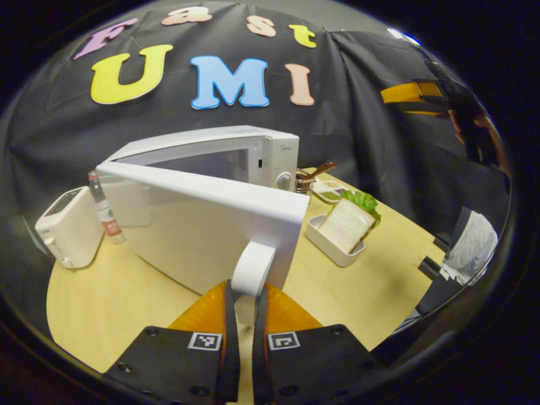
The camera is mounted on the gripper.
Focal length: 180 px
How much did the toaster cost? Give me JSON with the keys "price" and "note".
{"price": null, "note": "The photo can't show what the toaster cost, so I can't tell."}

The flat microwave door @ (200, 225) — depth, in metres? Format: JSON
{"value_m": 0.145}

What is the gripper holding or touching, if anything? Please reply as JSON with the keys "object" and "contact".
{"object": "white microwave door handle", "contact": "the fingers are right at the handle, but whether they are gripping it is unclear"}

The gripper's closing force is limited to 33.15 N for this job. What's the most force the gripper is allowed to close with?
The closing force is limited to 33.15 N.

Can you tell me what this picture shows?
A gripper with orange fingers is at the open door of a white microwave on a wooden table, with a toaster, a bottle and a container of bread and lettuce nearby and colourful letters on a black backdrop.

